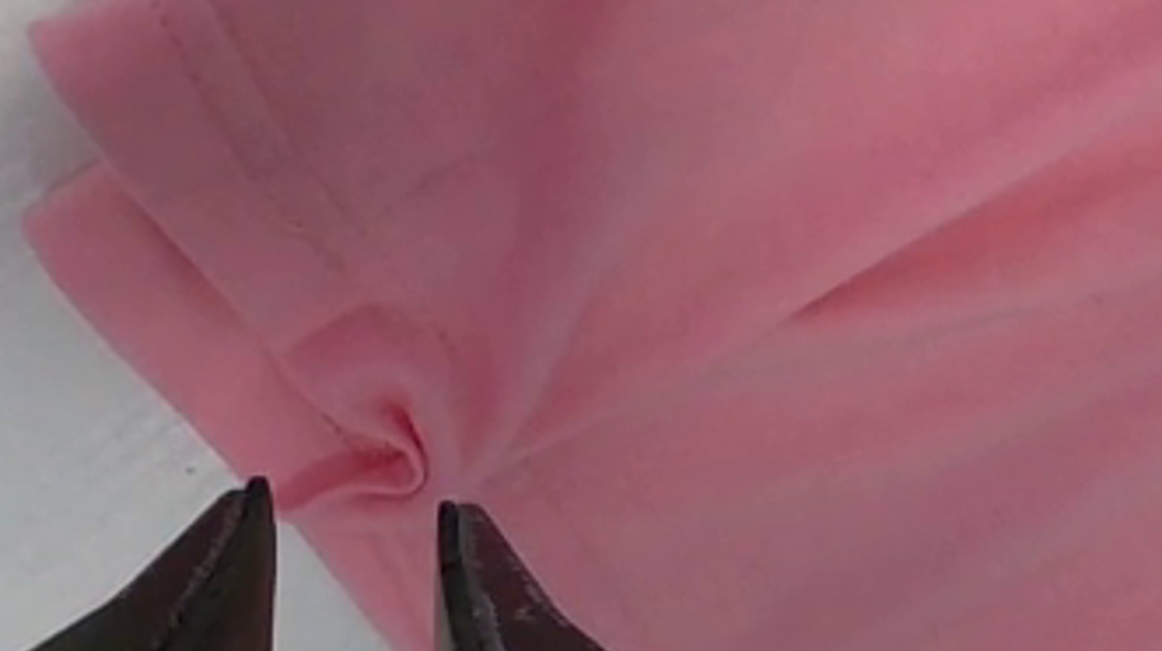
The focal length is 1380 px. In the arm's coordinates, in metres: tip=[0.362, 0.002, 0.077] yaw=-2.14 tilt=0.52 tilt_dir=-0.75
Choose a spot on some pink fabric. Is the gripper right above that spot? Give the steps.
Pink fabric: at (922, 180)
Going straight down, the gripper lands at: (332, 345)
Offset right in the image ~ 0.092 m
Offset up in the image ~ 0.022 m
Image right, in the arm's axes = (cos(yaw), sin(yaw)) = (cos(-2.14), sin(-2.14)) = (-0.539, -0.842)
Image up, in the arm's axes = (-sin(yaw), cos(yaw)) = (0.842, -0.539)
Move = offset right * image right + offset up * image up = 0.092 * (-0.539, -0.842) + 0.022 * (0.842, -0.539) = (-0.031, -0.089) m
Goal = tip + move = (0.362, 0.002) + (-0.031, -0.089) = (0.331, -0.087) m
Distance to move = sqrt((-0.031)**2 + (-0.089)**2) = 0.094 m
Lined up (within 0.02 m)? 0.094 >= 0.02, so no
